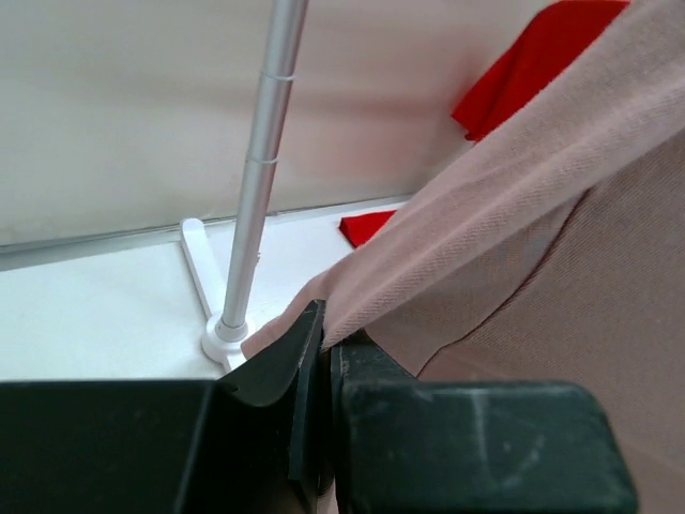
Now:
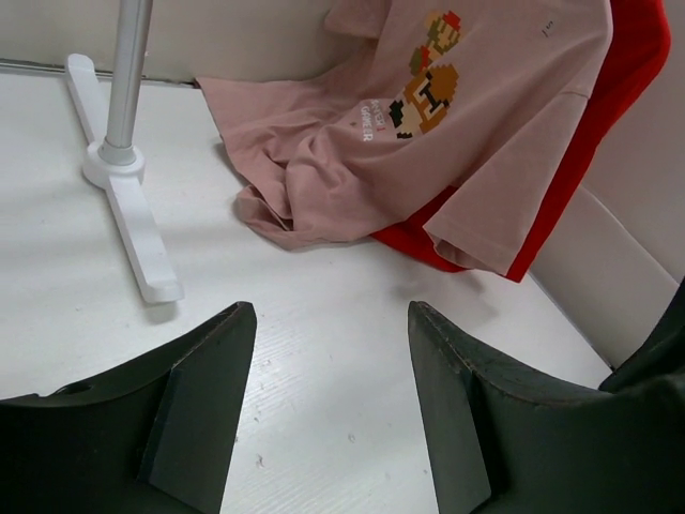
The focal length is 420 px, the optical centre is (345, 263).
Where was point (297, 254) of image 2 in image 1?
hidden
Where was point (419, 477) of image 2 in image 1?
out of view
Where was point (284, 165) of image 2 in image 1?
hidden
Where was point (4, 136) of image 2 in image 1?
[136, 319]
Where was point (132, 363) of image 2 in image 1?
on the gripper
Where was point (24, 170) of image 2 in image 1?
[153, 355]
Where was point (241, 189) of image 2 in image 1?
hidden
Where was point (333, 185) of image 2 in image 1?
hidden
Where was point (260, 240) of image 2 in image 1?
hidden
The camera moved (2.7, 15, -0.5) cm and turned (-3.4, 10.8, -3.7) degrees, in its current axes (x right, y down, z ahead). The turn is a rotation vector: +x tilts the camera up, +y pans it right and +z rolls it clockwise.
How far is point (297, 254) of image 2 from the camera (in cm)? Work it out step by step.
In image 1: hidden, so can't triangulate
Estimated depth ~ 50.7 cm
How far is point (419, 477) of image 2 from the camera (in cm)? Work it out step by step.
In image 1: out of view, so can't triangulate
Estimated depth ~ 39.5 cm
